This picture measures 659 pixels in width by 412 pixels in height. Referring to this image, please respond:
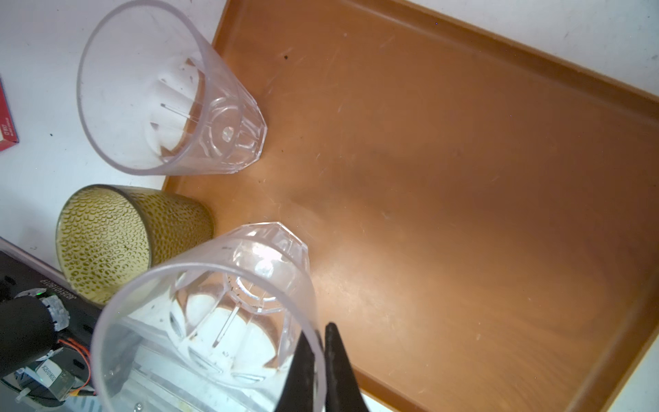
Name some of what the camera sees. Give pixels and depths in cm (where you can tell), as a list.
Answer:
- tray (463,179): 17.7 cm
- clear faceted glass (214,313)

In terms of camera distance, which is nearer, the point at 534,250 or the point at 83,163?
the point at 534,250

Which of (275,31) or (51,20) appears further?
(51,20)

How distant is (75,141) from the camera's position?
241 mm

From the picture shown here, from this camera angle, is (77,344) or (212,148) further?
(77,344)

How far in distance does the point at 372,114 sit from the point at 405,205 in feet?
0.24

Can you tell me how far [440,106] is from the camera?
17.7 cm

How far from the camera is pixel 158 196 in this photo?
0.16m

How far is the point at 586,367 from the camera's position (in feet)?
0.56

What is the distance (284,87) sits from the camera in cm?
19.6

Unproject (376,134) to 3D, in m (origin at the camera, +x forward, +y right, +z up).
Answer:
(0.186, 0.048, 0.053)

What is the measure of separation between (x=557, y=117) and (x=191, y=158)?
24.6 centimetres

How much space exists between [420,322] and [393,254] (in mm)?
56

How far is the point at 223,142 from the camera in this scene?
0.14m

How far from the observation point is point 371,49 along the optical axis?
18.3 cm

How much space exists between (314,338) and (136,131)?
167mm

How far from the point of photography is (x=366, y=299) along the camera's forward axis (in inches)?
7.69

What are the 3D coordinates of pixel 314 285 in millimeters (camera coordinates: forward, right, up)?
(202, -1, -66)
